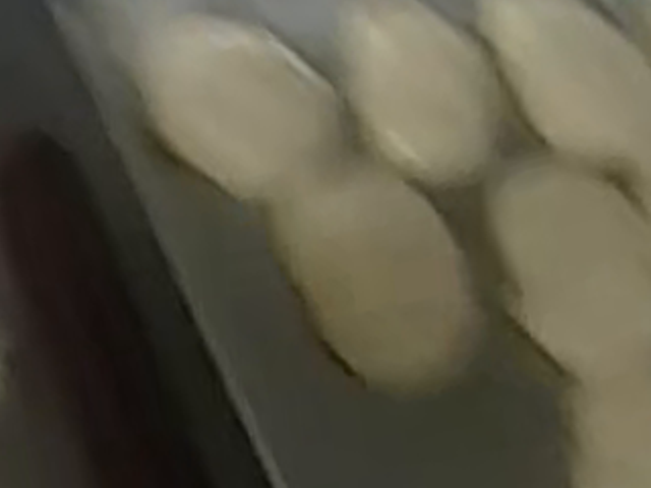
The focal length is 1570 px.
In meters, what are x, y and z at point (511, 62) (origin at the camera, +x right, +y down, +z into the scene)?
(0.093, -0.092, 0.816)

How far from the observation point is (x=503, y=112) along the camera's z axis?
2.595 ft

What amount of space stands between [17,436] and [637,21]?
403 millimetres

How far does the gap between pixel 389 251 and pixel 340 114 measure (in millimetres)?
104

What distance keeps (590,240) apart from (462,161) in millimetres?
74

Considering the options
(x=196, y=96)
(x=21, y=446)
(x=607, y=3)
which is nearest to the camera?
(x=21, y=446)

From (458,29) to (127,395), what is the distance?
0.954 feet

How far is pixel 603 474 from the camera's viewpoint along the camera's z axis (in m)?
0.66

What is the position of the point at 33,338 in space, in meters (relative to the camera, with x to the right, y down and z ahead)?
(-0.122, 0.040, 0.650)

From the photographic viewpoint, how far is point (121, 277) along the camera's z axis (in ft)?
2.20

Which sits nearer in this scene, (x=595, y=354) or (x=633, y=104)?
(x=595, y=354)

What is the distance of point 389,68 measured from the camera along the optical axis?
784 mm

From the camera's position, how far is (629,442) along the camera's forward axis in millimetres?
668

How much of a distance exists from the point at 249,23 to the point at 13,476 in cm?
28.6

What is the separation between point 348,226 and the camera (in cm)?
70.3

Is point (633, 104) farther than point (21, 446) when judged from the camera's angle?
Yes

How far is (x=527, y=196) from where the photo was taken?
0.76 meters

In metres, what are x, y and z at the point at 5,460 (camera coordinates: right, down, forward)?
(-0.129, 0.087, 0.619)

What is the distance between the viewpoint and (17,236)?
67.6 cm

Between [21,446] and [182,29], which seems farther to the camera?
[182,29]

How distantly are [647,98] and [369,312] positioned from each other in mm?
201

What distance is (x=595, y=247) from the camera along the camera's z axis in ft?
2.43

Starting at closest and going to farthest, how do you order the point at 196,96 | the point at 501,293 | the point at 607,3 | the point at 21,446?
the point at 21,446 → the point at 501,293 → the point at 196,96 → the point at 607,3
